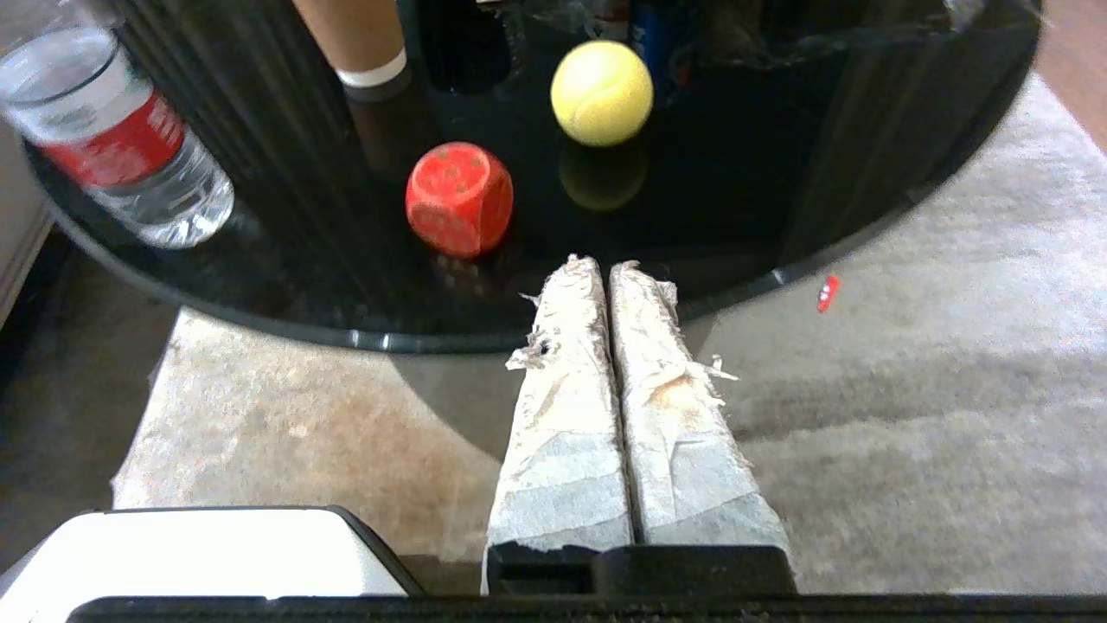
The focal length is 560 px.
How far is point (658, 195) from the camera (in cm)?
36.5
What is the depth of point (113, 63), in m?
0.288
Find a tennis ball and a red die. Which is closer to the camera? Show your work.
Tennis ball: pixel (602, 93), depth ≈ 34.1 cm
Red die: pixel (459, 199), depth ≈ 30.9 cm
Comparison: 30.9 < 34.1
Closer: red die
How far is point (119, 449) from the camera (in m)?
0.770
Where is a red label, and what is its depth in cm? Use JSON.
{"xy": [111, 147], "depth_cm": 30.0}
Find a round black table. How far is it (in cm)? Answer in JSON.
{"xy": [285, 303], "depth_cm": 34.2}
